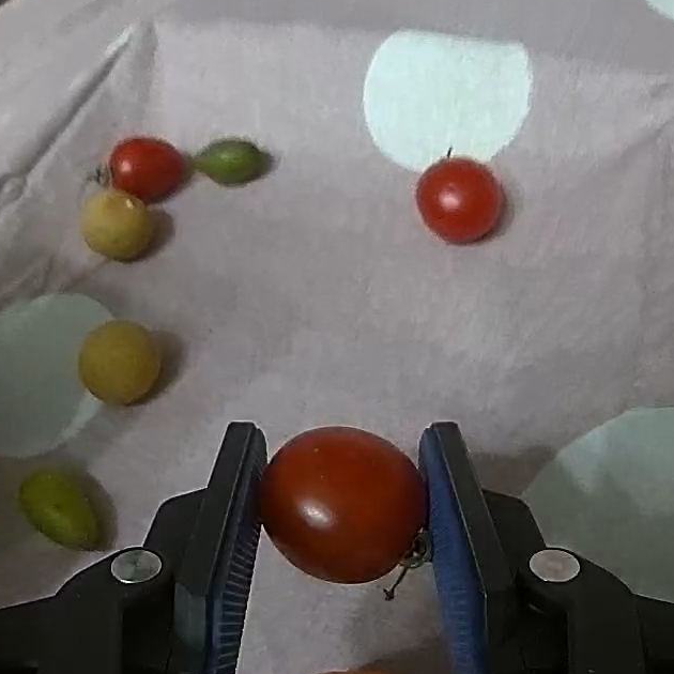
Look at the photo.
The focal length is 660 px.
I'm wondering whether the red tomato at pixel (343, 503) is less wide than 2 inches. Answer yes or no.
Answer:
yes
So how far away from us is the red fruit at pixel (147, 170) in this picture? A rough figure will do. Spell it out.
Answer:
ten inches
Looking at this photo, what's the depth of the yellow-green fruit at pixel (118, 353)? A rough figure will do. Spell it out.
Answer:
eight inches
